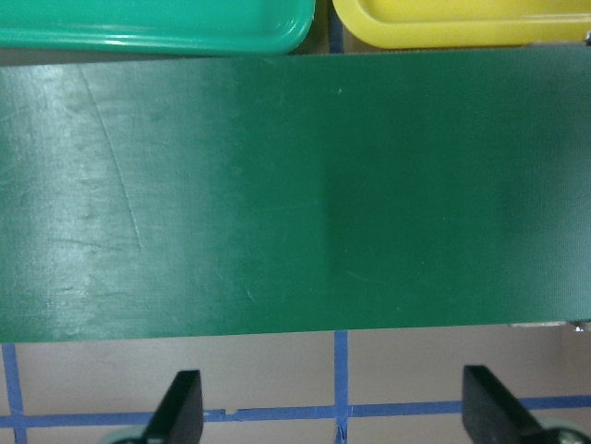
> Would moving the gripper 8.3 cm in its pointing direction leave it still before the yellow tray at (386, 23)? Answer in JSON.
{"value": true}
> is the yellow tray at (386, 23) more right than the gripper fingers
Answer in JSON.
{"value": true}
